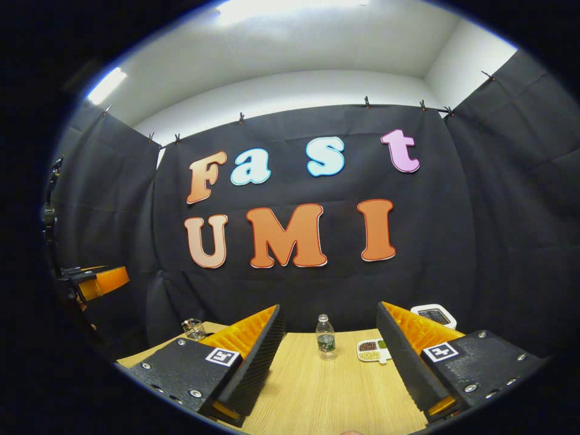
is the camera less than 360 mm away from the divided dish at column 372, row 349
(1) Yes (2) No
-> (2) No
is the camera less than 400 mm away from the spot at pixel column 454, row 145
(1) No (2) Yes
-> (1) No
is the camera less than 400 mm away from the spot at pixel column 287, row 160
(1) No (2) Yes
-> (1) No
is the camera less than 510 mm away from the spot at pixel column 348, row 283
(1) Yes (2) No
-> (2) No
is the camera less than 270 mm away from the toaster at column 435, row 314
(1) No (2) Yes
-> (1) No
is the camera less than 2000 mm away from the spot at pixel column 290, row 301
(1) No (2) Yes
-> (2) Yes
